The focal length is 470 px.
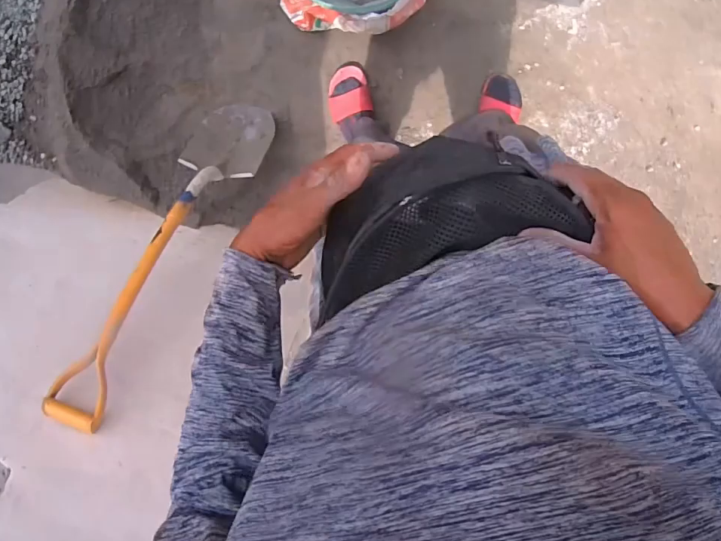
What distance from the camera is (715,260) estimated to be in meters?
1.285

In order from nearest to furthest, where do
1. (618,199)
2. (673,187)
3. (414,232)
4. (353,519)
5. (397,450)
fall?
1. (353,519)
2. (397,450)
3. (618,199)
4. (414,232)
5. (673,187)

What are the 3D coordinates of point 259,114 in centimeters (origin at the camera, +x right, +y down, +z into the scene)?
(-29.9, -46.4, 129.4)

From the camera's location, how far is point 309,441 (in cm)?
29.1

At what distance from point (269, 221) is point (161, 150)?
1.223m

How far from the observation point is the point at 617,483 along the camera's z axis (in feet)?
0.585

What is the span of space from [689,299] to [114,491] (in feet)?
2.371

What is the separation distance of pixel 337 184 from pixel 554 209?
162 mm

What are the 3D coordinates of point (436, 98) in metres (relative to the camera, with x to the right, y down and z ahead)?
(0.202, -0.494, 1.243)

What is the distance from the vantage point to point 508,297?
0.306 meters

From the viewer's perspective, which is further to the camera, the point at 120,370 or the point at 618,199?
the point at 120,370

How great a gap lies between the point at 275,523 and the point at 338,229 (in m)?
0.266

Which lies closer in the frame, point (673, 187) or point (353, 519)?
point (353, 519)

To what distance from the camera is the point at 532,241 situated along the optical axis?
1.001 ft

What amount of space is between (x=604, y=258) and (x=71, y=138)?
1.625 m

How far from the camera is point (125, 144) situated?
4.328 ft

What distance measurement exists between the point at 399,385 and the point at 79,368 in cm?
71.6

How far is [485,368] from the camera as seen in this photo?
274 millimetres

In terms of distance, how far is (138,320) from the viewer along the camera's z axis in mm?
975

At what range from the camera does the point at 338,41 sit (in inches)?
47.10

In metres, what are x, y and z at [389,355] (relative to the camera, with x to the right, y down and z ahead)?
(0.021, 0.061, 0.328)

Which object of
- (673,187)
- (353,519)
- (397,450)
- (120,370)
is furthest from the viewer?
(673,187)
